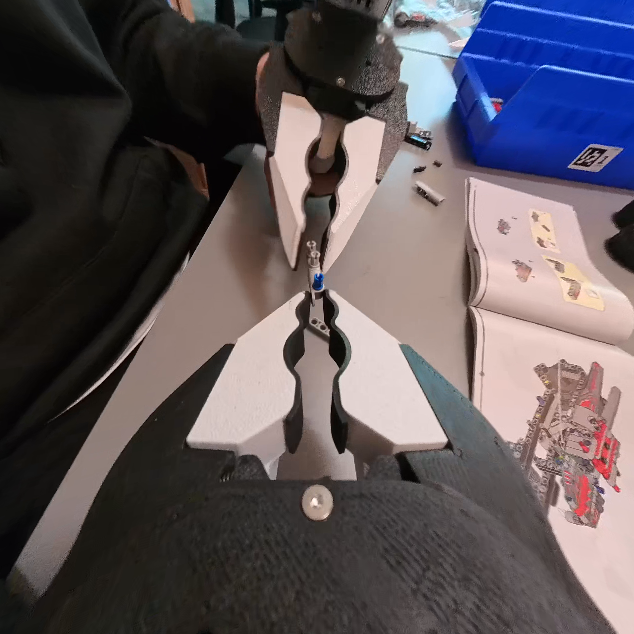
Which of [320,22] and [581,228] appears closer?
[320,22]

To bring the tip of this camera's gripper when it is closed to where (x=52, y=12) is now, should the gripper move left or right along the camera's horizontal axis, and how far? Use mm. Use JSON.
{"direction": "left", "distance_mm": 163}

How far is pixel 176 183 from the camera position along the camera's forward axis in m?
0.266

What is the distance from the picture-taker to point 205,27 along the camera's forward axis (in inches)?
9.91

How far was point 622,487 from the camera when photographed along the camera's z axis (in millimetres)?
173

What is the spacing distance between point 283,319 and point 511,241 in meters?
0.285

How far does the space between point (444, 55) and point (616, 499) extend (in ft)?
2.409

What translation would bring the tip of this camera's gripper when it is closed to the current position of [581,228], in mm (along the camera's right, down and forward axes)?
(302, -87, 151)

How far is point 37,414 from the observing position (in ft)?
0.649

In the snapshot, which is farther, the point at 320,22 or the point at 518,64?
the point at 518,64

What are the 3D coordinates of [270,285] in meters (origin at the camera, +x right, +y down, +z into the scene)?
(-0.040, -0.027, 0.226)

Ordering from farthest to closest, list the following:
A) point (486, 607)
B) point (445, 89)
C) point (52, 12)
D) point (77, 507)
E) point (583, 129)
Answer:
1. point (445, 89)
2. point (583, 129)
3. point (52, 12)
4. point (77, 507)
5. point (486, 607)

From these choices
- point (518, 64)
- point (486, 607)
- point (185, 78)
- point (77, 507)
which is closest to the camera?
point (486, 607)

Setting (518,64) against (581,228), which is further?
(518,64)

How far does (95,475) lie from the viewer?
5.91 inches

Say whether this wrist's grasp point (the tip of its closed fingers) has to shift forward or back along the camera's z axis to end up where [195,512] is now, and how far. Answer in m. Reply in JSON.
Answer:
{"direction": "back", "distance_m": 0.105}

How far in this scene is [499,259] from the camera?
9.56 inches

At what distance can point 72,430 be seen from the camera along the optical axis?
0.207 m

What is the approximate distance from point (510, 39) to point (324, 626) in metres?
0.613

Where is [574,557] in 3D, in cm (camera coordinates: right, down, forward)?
(14.8, 13.8, 15.3)

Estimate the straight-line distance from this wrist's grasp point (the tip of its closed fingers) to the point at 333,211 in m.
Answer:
0.052

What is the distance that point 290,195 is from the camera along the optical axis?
5.99 inches

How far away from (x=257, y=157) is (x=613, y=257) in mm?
409

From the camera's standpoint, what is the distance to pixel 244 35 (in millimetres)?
1077

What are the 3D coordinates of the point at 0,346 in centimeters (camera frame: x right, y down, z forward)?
(-20.4, 1.9, 17.1)

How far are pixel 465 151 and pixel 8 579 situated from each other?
0.549m

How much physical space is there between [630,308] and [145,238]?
0.415 metres
